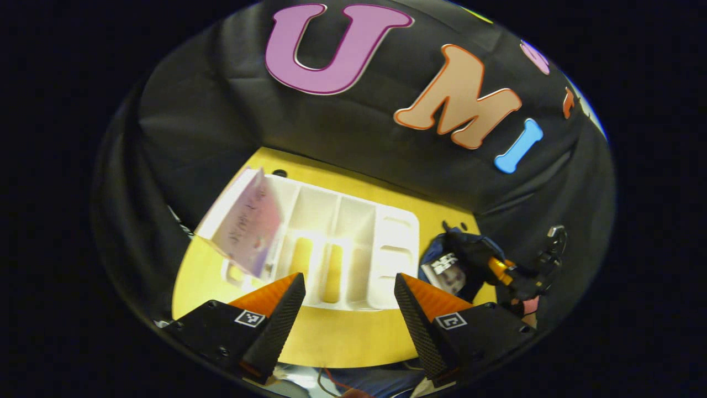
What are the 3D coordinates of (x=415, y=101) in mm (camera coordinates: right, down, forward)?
(140, -260, 333)

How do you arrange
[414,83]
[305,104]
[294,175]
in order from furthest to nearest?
[294,175] → [305,104] → [414,83]

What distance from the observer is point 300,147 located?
0.54m

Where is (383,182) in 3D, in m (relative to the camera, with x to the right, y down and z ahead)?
(0.109, -0.083, 0.686)

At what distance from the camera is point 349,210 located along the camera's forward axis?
37.1 centimetres

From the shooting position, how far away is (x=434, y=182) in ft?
1.97

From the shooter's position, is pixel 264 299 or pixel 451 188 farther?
pixel 451 188

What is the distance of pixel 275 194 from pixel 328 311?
32.6 centimetres

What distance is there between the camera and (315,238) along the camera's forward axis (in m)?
0.44

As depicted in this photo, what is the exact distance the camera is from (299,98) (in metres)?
0.36

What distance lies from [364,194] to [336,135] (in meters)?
0.24

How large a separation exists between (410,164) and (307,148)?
0.34m

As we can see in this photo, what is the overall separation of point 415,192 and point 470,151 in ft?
1.03

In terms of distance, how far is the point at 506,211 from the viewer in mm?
573

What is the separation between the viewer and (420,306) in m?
0.09

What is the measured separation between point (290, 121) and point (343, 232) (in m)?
0.38

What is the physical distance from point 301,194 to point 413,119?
0.34 meters

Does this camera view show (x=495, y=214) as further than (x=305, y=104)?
Yes

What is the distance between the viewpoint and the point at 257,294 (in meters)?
0.09

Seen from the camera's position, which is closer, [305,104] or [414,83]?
[414,83]

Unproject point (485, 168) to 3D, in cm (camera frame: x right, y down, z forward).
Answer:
(45.0, -12.6, 47.9)

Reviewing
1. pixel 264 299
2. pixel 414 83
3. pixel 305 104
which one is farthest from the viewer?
pixel 305 104

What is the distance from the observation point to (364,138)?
18.48 inches
